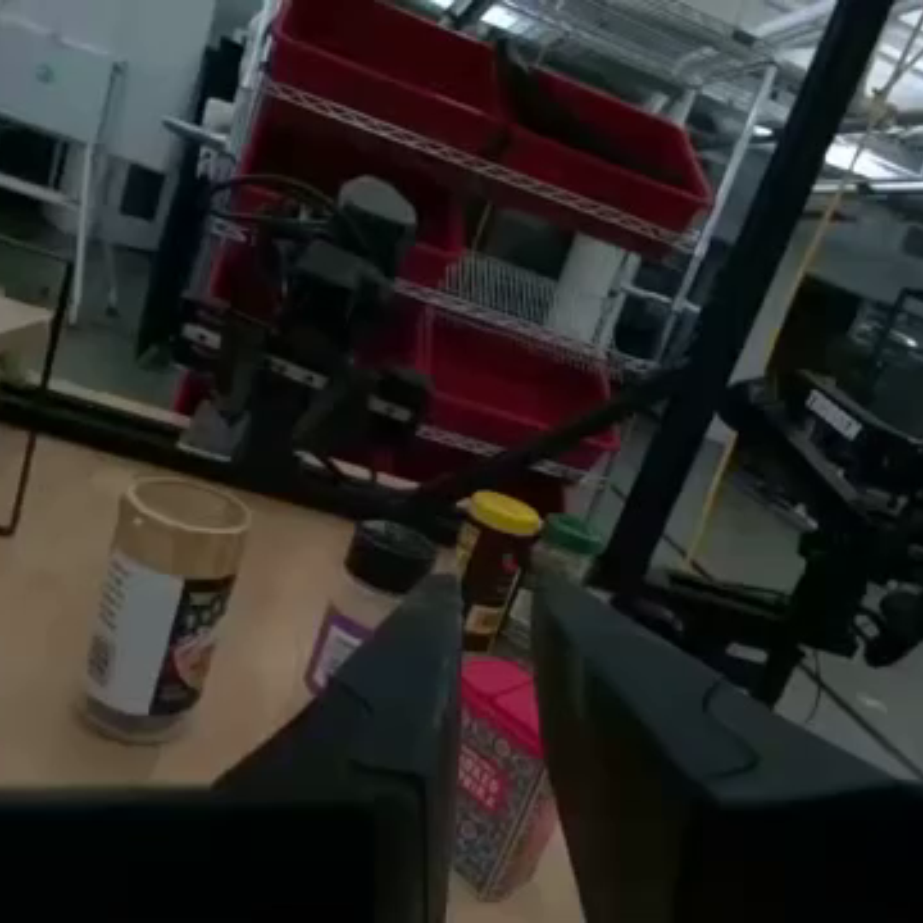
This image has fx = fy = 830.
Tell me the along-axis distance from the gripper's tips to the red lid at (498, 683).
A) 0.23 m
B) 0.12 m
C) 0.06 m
A
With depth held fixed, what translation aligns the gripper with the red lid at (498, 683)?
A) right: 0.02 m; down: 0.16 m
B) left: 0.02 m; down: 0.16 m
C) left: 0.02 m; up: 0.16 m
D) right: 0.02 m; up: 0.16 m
A
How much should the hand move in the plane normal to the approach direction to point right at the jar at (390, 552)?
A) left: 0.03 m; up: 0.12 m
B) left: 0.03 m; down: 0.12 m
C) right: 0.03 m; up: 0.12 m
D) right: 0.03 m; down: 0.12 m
B
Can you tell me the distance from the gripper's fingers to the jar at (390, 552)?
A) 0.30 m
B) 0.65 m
A
